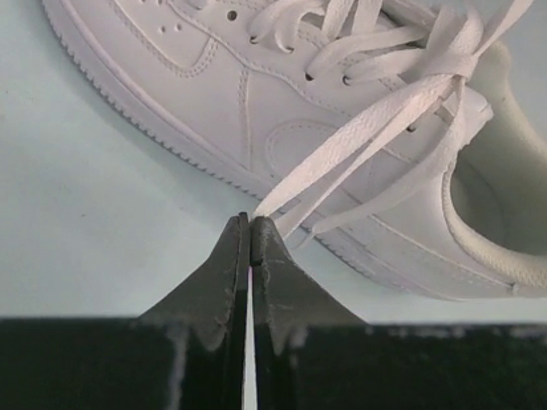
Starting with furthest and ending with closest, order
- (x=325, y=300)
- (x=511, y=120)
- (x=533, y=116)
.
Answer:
1. (x=533, y=116)
2. (x=511, y=120)
3. (x=325, y=300)

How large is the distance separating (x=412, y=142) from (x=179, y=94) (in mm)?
99

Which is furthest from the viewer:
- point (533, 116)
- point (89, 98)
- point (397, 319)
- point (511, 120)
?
point (533, 116)

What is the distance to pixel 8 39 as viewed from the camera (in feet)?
0.749

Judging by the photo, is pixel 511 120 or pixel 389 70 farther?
pixel 511 120

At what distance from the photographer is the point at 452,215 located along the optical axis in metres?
0.195

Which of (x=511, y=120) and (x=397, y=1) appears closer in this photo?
(x=397, y=1)

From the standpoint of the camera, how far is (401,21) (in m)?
0.184

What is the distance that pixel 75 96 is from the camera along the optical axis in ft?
0.781

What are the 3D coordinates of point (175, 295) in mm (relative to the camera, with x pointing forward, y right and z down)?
(92, -17, 16)

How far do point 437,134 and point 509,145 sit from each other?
0.070 m

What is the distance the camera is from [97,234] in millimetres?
241

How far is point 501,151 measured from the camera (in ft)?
0.756

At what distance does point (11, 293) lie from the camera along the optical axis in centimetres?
22.9

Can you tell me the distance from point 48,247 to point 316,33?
0.498 ft

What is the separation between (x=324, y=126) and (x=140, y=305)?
0.126 meters

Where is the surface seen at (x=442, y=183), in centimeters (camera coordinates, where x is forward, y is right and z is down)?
(18.3, 5.9, -0.8)

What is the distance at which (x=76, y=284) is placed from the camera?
9.36 inches

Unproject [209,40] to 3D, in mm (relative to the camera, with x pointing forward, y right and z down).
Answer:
(197, -25, -64)

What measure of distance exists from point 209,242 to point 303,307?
176mm

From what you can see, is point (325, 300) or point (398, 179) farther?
point (398, 179)

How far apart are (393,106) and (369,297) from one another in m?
0.147

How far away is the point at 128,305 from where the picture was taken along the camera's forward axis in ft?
0.806
